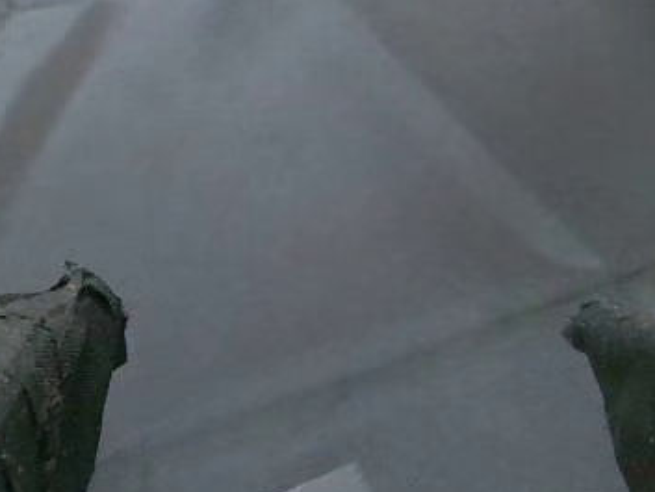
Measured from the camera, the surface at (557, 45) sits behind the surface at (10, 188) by six centimetres.
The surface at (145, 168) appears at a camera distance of twenty-three centimetres.
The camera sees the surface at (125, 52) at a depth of twenty-seven centimetres.
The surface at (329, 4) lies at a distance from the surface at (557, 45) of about nine centimetres.
